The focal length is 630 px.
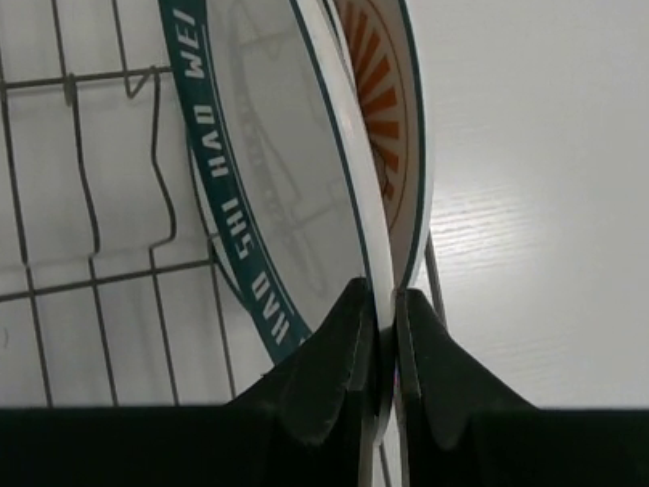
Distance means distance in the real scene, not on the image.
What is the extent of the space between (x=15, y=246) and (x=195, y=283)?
98 millimetres

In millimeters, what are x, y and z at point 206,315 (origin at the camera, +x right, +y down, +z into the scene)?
(-67, 41, 377)

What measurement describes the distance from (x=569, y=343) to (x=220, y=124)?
0.28m

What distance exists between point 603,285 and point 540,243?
0.179 feet

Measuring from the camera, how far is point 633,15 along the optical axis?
0.42 m

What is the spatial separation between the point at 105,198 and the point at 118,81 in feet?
0.22

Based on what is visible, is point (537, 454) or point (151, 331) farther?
point (151, 331)

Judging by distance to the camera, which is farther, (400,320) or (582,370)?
(582,370)

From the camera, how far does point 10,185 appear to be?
0.36 m

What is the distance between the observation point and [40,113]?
1.207ft

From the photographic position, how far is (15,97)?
367 millimetres

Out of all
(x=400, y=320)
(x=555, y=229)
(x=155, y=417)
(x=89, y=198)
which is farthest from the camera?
(x=555, y=229)

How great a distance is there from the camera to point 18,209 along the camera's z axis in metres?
0.36

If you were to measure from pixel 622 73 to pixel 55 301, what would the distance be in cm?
39.3

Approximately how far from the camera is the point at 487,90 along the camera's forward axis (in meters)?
0.41

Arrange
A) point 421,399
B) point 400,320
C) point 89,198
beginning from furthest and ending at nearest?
point 89,198 > point 400,320 > point 421,399

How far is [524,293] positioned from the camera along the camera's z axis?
40.5 cm

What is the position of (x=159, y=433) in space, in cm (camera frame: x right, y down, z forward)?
(-0.9, 1.0, 3.5)

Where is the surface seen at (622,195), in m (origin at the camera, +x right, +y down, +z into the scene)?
(0.207, -0.033, 0.418)

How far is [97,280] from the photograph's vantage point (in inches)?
14.51

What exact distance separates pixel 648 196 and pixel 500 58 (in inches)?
5.65

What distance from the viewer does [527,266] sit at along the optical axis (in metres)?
0.41

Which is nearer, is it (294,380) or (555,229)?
(294,380)
